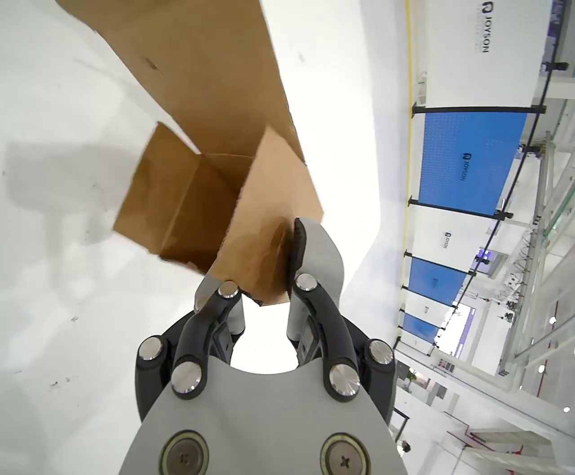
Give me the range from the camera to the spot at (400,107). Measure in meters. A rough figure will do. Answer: Roughly 2.11 m from the viewpoint.
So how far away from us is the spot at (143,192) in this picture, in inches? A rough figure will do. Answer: Its depth is about 6 in.
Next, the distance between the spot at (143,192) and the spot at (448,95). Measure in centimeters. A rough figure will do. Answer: 290 cm or so.
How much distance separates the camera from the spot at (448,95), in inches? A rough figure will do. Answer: Maybe 79 in.
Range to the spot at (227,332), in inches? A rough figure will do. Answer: The spot at (227,332) sits about 3 in away.
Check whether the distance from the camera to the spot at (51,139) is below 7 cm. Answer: No
